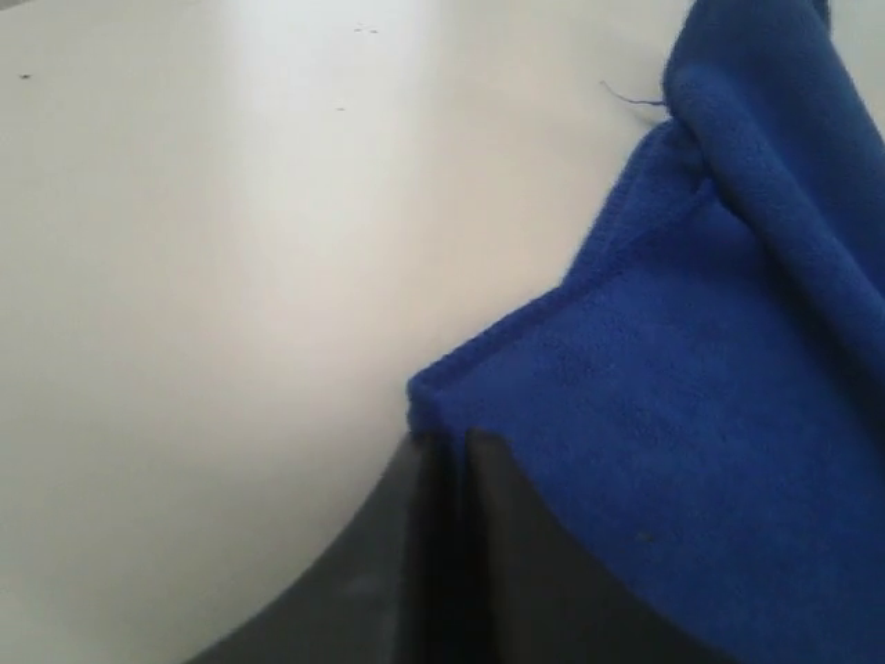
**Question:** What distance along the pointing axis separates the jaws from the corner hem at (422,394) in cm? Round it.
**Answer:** 4 cm

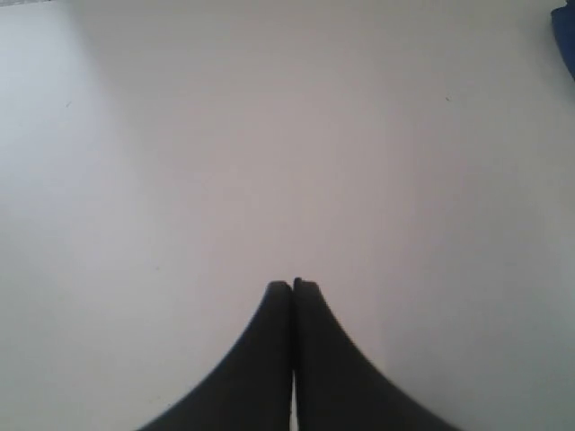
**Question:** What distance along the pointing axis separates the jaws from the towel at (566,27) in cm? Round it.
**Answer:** 35 cm

